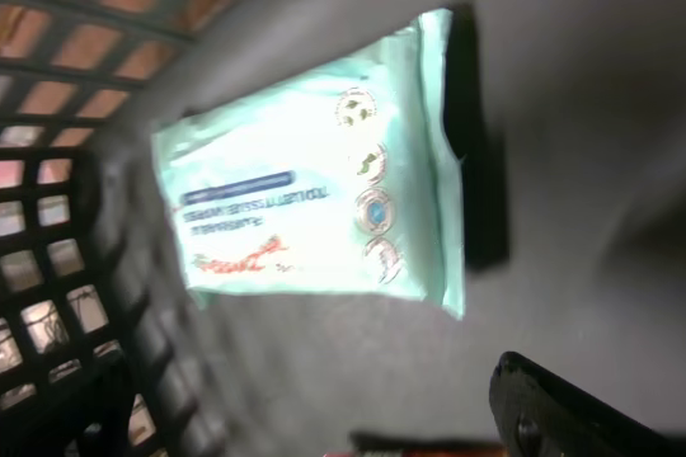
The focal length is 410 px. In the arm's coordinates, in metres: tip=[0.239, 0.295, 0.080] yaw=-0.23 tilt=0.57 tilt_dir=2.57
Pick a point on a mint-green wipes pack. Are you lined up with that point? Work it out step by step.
Mint-green wipes pack: at (310, 178)
Going straight down, the gripper lands at: (395, 286)
Gap right in the image ~ -0.024 m
Gap up in the image ~ 0.037 m
Image right, in the arm's axes = (cos(yaw), sin(yaw)) = (cos(-0.23), sin(-0.23)) = (0.974, -0.228)
Image up, in the arm's axes = (-sin(yaw), cos(yaw)) = (0.228, 0.974)
Move = gap right * image right + gap up * image up = -0.024 * (0.974, -0.228) + 0.037 * (0.228, 0.974) = (-0.015, 0.042) m
Goal = tip + move = (0.239, 0.295) + (-0.015, 0.042) = (0.224, 0.337) m
Distance to move = sqrt((-0.015)**2 + 0.042**2) = 0.045 m
Lined up (within 0.02 m)? 0.045 >= 0.02, so no
